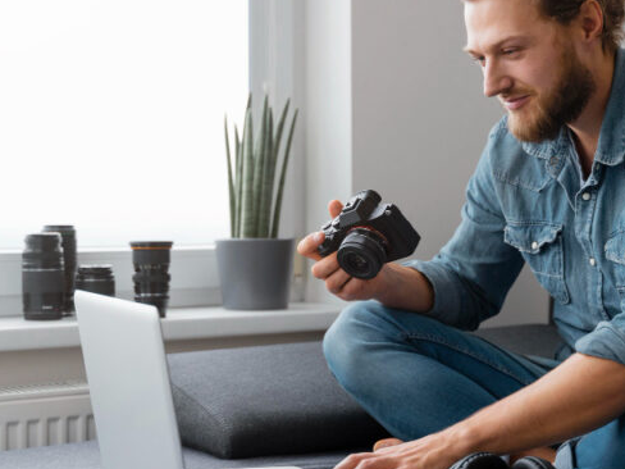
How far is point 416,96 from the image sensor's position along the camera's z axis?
102 inches

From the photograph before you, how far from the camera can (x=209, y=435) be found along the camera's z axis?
1.76 meters

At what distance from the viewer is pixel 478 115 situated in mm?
2696

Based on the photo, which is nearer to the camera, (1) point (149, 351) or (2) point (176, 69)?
(1) point (149, 351)

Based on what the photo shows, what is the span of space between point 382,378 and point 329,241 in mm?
230

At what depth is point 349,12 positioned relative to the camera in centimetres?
250

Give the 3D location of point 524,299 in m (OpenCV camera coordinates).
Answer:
(0.57, 0.17, 2.77)

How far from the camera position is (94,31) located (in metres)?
2.45

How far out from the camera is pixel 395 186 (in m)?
2.57

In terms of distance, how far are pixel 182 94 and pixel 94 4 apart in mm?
293

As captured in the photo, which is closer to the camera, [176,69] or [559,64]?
[559,64]

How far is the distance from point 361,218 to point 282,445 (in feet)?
1.44

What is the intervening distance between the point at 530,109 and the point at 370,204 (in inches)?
11.6

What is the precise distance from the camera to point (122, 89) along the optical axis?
8.17ft

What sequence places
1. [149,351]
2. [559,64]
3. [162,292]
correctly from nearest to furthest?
[149,351]
[559,64]
[162,292]

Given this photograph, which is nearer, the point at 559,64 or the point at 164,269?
the point at 559,64

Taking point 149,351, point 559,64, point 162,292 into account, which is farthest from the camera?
point 162,292

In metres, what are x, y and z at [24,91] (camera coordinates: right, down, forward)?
(-0.64, -0.32, 2.37)

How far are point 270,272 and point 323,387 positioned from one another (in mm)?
616

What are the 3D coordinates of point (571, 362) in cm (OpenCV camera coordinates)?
(34, 17, 133)

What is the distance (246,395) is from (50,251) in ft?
2.07

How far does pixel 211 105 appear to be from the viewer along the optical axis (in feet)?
8.54

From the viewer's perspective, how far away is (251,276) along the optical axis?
7.92 ft
